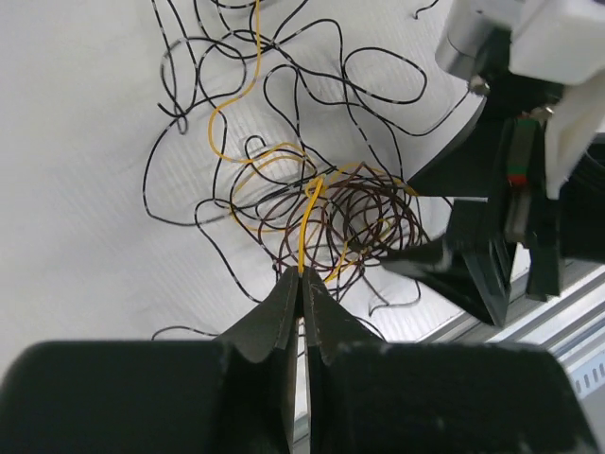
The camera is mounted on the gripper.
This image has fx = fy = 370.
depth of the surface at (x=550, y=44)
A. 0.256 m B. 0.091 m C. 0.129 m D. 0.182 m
B.
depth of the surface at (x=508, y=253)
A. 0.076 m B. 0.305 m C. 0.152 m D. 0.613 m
C.
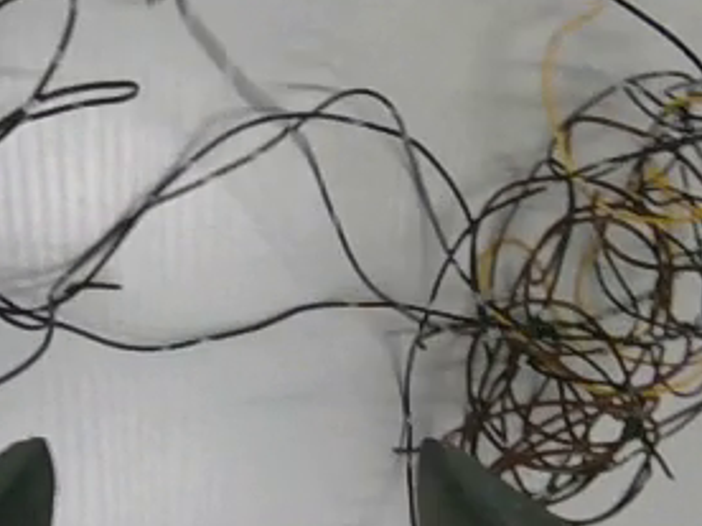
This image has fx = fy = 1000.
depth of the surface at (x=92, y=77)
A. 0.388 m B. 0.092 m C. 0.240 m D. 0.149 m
C.
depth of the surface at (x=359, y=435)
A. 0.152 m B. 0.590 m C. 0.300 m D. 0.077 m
C.
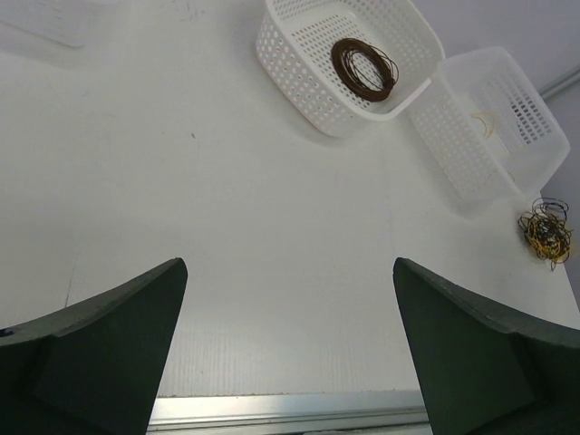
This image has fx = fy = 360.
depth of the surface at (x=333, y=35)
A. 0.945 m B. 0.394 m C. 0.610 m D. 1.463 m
C.
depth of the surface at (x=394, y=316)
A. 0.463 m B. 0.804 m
A.
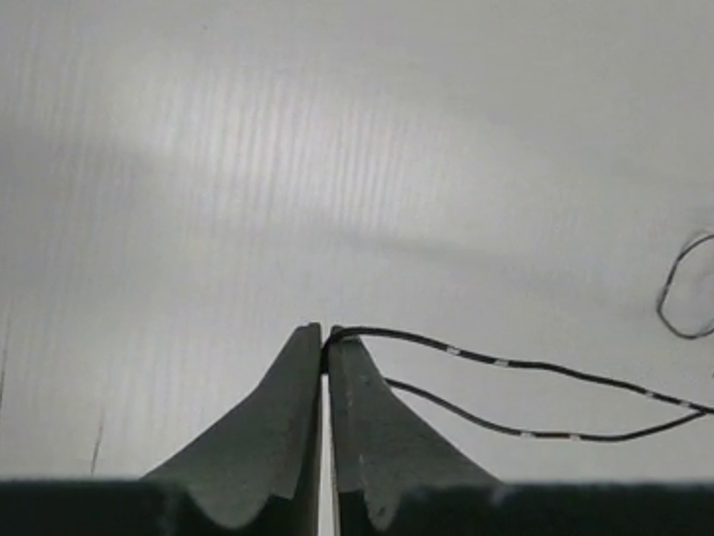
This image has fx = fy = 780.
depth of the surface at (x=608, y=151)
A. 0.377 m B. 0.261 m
A.
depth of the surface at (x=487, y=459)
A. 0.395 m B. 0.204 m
A.
